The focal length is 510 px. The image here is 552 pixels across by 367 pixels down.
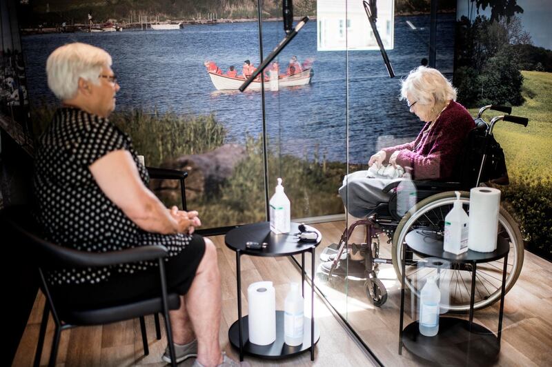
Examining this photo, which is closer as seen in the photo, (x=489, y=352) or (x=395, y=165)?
(x=489, y=352)

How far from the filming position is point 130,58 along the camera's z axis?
11.5 ft

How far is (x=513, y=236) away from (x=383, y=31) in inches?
37.3

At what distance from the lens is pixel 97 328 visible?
255 centimetres

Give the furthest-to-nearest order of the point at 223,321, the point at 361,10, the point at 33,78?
the point at 33,78 > the point at 223,321 > the point at 361,10

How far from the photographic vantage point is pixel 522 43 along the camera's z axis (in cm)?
137

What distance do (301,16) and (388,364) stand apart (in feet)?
6.10

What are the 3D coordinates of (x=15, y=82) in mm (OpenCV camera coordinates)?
(-1570, -609, 3078)

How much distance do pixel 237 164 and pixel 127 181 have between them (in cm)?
225

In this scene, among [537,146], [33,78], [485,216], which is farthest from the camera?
[33,78]

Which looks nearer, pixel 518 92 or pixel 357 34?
pixel 518 92

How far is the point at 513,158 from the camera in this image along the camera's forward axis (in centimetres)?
146

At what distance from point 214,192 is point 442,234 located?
2.16m

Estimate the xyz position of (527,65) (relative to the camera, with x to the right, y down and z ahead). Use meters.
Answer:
(0.67, -0.32, 1.36)

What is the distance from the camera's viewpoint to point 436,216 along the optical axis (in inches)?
77.9

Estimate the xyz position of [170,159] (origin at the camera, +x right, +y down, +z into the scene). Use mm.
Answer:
(-757, -176, 3672)

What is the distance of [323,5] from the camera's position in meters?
2.52

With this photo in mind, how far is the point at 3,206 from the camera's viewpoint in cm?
243

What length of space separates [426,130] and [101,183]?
1.16 m

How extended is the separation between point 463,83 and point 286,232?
995 mm

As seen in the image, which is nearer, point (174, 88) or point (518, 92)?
point (518, 92)

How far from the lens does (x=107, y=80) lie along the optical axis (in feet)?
5.64

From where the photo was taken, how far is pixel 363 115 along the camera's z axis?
2.27 m
